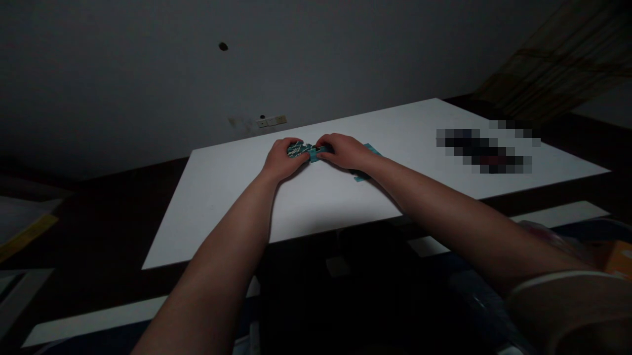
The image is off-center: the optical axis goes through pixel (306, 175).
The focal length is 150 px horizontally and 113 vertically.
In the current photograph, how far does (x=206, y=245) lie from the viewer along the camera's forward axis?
235mm

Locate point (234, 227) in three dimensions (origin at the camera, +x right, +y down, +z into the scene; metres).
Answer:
(-0.118, 0.114, 0.251)

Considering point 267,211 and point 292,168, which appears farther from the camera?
point 292,168

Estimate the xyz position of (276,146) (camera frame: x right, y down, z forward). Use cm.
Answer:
(-6.8, -8.8, 35.2)

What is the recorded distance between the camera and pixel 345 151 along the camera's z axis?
0.313 m

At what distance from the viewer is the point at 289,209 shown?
322 millimetres

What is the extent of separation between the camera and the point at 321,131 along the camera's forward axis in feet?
1.604

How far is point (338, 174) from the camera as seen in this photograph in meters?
0.363

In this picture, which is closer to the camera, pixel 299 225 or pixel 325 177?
pixel 299 225

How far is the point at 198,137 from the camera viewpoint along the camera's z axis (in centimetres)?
133.4

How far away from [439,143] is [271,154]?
43.0 centimetres

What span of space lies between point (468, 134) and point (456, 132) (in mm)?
23

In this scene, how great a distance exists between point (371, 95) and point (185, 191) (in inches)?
62.07

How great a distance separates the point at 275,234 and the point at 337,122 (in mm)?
454

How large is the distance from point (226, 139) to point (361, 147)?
1369mm

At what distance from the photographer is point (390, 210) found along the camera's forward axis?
290 millimetres

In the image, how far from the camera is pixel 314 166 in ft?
1.296

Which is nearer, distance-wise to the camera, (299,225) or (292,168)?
(299,225)

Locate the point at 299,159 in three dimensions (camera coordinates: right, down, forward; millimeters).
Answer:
(-16, -47, 345)

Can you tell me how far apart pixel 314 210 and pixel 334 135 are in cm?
22.3

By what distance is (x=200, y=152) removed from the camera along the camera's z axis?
52.2 centimetres
